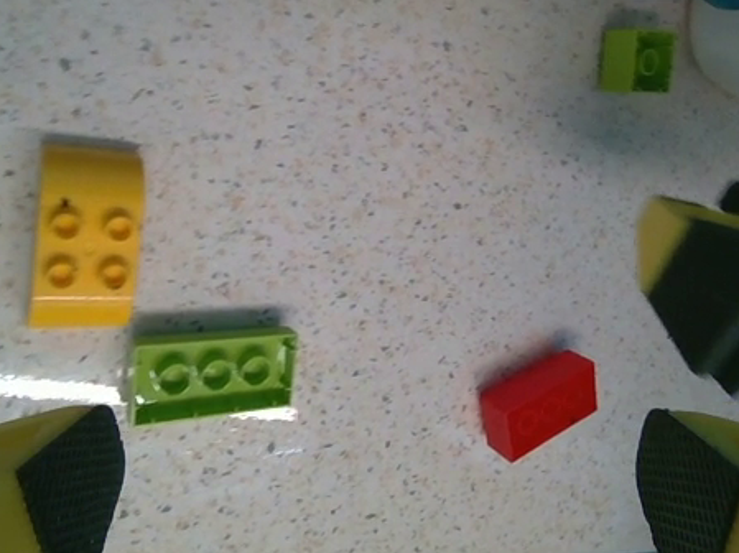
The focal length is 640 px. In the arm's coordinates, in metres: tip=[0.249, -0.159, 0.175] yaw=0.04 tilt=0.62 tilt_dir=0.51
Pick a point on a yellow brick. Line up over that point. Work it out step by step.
Yellow brick: at (88, 234)
Spot straight below the gripper: (147, 234)
Error right in the picture ≈ -0.019 m
Error up in the picture ≈ 0.003 m
Picture right, in the arm's axes = (cos(yaw), sin(yaw)) = (cos(0.04), sin(0.04)) = (0.999, 0.040)
Picture up, in the arm's axes = (-sin(yaw), cos(yaw)) = (-0.040, 0.999)
Move = error right · picture right + error up · picture up = -0.019 · (0.999, 0.040) + 0.003 · (-0.040, 0.999) = (-0.019, 0.002) m
Goal = tip + move = (0.249, -0.159) + (-0.019, 0.002) = (0.230, -0.157) m
Distance to move = √((-0.019)² + 0.002²) = 0.019 m
Lined up to begin with (within 0.02 m)? 0.019 < 0.02, so yes
